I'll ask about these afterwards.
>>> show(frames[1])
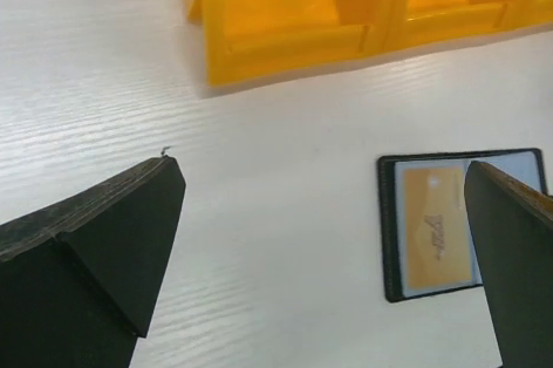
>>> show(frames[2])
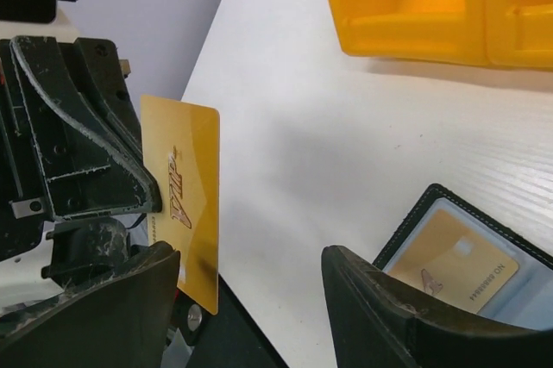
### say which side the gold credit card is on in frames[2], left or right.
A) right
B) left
A)

